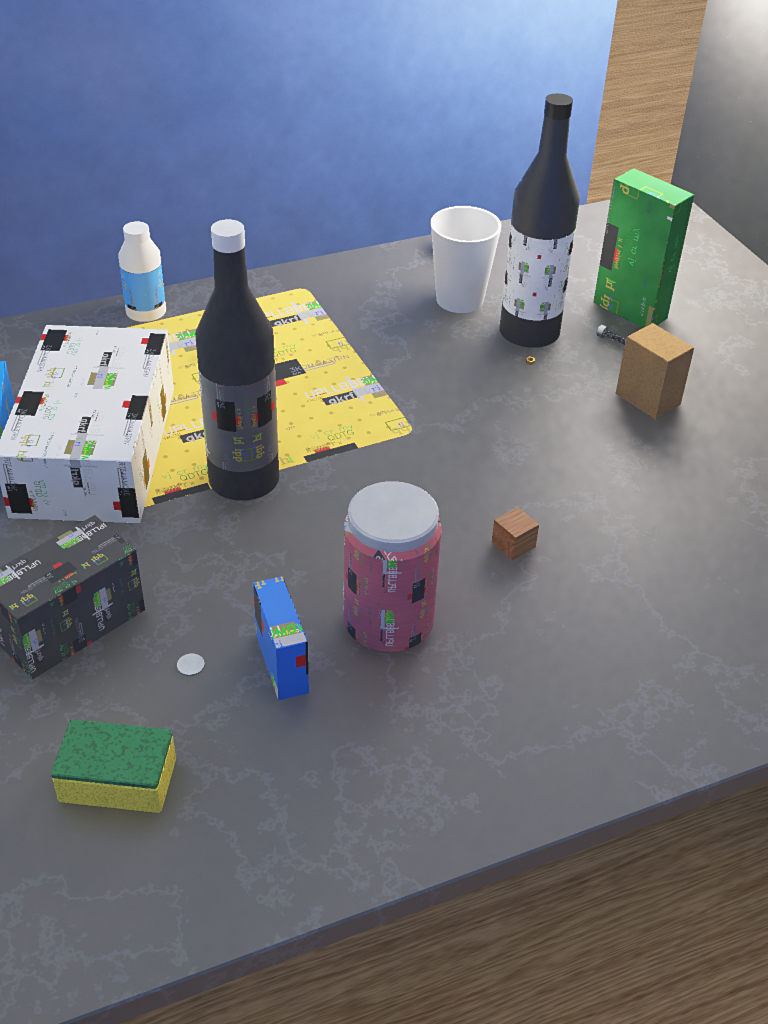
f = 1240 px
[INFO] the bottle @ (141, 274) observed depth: 1.50 metres.
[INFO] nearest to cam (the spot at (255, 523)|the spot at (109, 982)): The spot at (109, 982).
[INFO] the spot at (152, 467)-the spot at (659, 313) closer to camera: The spot at (152, 467).
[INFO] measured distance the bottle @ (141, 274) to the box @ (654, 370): 0.62 metres.
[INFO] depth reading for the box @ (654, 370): 1.39 metres.
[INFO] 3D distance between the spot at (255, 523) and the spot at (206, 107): 0.75 metres.
